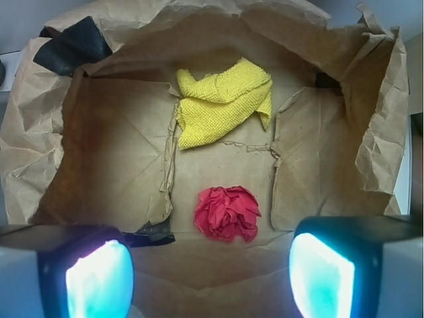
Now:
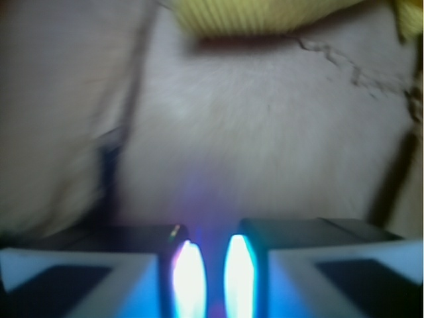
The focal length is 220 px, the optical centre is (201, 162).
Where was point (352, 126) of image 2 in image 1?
[251, 167]
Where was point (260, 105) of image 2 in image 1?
[215, 167]
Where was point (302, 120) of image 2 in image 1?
[232, 169]
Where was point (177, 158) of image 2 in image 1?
[190, 191]
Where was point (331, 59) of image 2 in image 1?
[237, 146]
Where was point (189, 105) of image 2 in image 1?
[191, 172]
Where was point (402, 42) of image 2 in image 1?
[265, 130]
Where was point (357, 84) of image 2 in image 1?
[249, 151]
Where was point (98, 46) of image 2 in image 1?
[156, 159]
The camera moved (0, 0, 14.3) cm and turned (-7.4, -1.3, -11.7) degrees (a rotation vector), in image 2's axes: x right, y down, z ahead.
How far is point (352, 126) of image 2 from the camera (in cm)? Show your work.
Match in image 1: (251, 167)
Lens distortion: too large to triangulate
Depth ~ 7.9 cm
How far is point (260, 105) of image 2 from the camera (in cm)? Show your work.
Match in image 1: (215, 167)
Lens distortion: small
Without the rotation = (215, 167) rotated by (7.4, 1.3, 11.7) degrees = (222, 142)
Parallax in x = 222 - 260 = -38 px
Pixels from centre = 222 - 201 = 21 px
Depth = (focal length * move right - pixels from centre * move ahead) / parallax = (220 * 0 - 21 * 14.3) / (-38) = (0 - 300.3) / (-38) = -300.3 / (-38) = 7.9 cm
